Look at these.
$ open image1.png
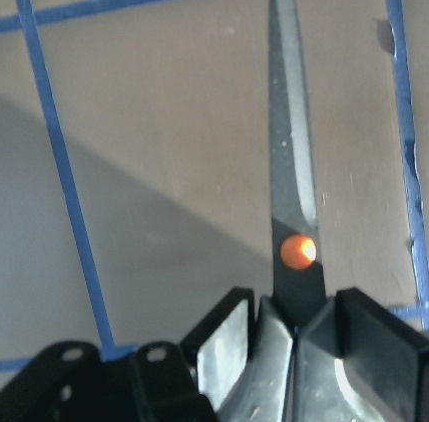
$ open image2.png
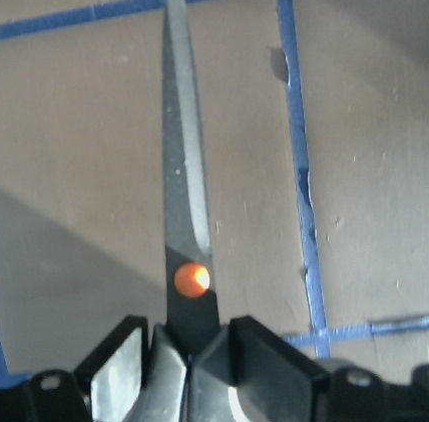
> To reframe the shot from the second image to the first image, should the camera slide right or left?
Left
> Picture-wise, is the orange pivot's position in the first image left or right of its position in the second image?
Right
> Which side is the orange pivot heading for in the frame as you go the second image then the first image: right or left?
Right
